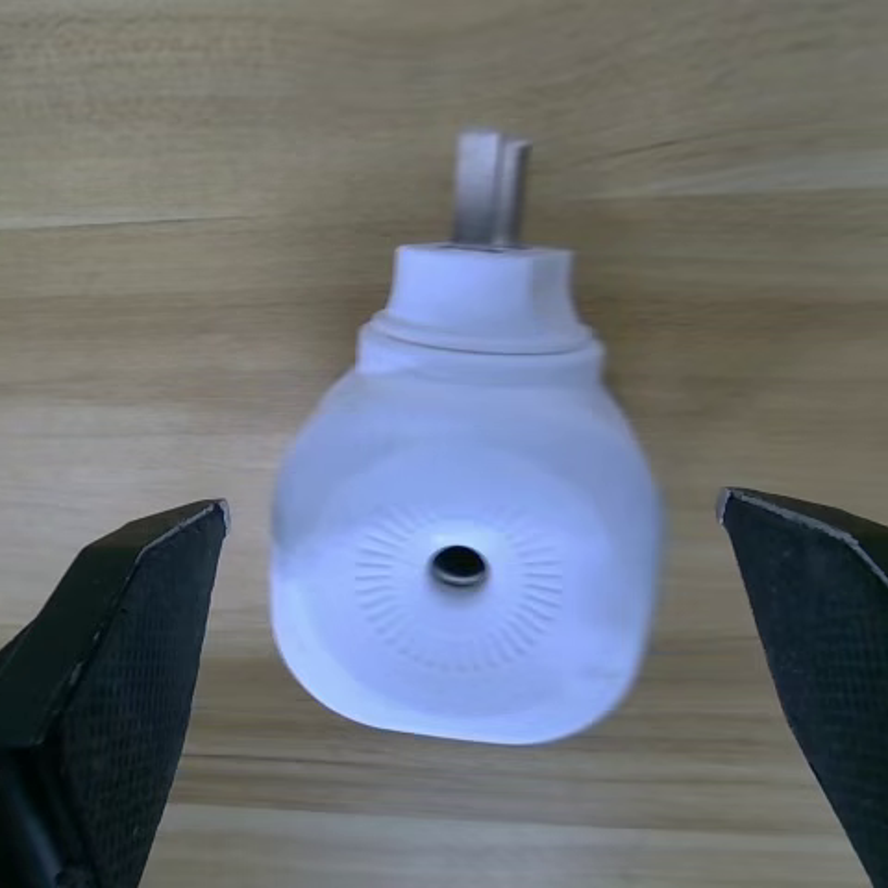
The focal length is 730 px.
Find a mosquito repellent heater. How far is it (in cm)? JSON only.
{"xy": [470, 507], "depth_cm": 9.3}
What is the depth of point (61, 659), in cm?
6.2
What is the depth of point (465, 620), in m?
0.10
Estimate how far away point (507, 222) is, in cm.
11.8
